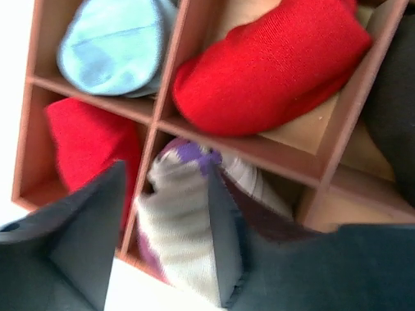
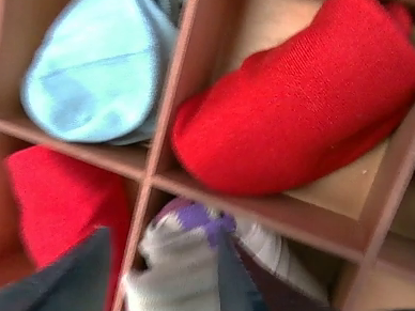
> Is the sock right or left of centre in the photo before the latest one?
right
